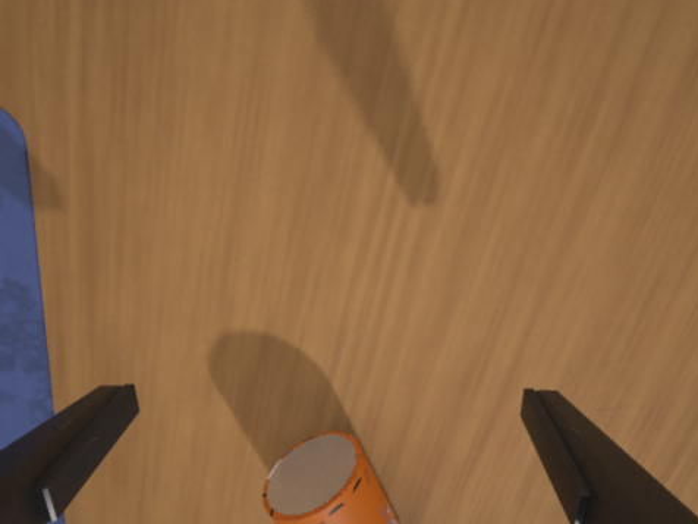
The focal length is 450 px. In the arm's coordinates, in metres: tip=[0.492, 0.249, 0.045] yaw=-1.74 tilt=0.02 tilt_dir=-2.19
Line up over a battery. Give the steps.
Battery: at (330, 496)
Spot straight below the gripper: (338, 331)
Error right in the picture: about -0.001 m
Error up in the picture: about -0.037 m
Picture right, in the arm's axes = (cos(yaw), sin(yaw)) = (cos(-1.74), sin(-1.74)) = (-0.168, -0.986)
Picture up, in the arm's axes = (-sin(yaw), cos(yaw)) = (0.986, -0.168)
Move = error right * picture right + error up * picture up = -0.001 * (-0.168, -0.986) + (-0.037) * (0.986, -0.168) = (-0.036, 0.007) m
Target = tip + move = (0.492, 0.249) + (-0.036, 0.007) = (0.456, 0.256) m
Distance to move = sqrt((-0.036)^2 + 0.007^2) = 0.037 m
Lined up before the move (within 0.02 m)? 0.037 >= 0.02, so no
